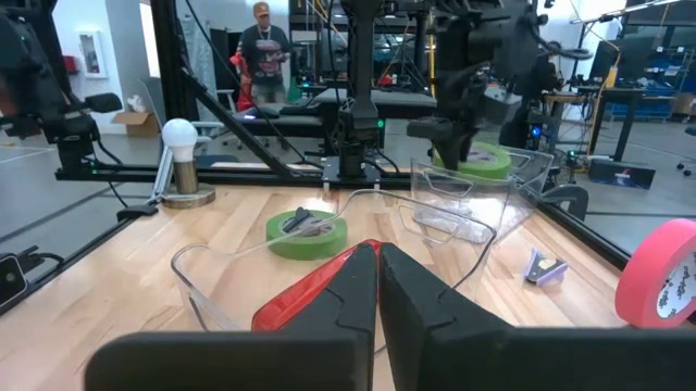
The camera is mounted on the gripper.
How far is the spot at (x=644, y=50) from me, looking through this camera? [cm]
376 cm.
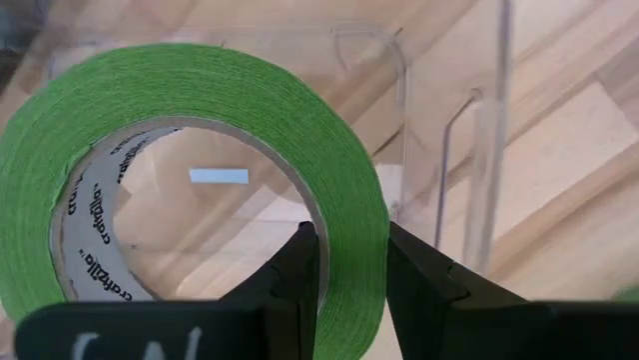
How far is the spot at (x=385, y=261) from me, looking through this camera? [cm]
9 cm.
